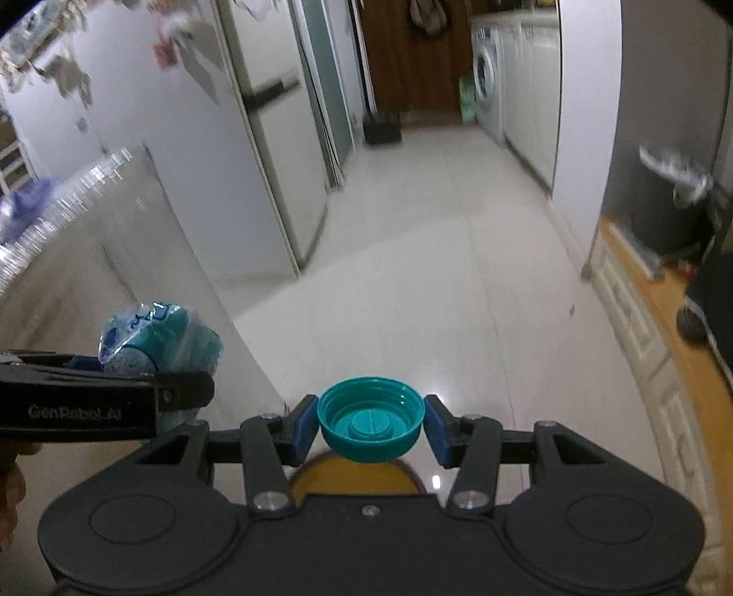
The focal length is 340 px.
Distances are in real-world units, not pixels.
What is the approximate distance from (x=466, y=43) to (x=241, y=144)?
2377 mm

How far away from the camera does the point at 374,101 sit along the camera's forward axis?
97.34 inches

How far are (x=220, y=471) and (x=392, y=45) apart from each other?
2982mm

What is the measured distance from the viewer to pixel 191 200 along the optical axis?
1037 millimetres

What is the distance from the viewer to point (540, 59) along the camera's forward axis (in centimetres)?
104.4

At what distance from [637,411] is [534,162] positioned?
1325mm

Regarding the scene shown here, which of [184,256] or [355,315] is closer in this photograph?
[184,256]

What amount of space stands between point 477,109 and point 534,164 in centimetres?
118.1

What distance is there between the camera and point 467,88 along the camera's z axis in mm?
2212

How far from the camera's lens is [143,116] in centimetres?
77.6

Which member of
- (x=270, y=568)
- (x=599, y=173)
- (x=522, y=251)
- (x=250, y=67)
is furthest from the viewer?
(x=522, y=251)

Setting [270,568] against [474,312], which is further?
[474,312]

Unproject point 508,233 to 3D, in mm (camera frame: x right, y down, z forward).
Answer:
(549, -352, 1308)

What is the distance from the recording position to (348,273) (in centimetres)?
126.8

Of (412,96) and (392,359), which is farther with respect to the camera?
(412,96)

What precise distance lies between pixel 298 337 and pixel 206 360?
931 millimetres

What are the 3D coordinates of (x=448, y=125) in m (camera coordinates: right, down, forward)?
(0.591, -1.559, 2.403)

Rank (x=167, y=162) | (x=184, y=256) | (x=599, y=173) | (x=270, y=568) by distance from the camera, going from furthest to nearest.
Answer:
(x=167, y=162), (x=599, y=173), (x=184, y=256), (x=270, y=568)

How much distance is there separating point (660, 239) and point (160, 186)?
117.3cm

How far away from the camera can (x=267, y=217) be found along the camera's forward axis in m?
1.093

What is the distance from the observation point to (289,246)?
1210mm

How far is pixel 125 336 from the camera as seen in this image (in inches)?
5.42

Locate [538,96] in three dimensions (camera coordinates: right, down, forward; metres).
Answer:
(0.757, -1.031, 1.199)
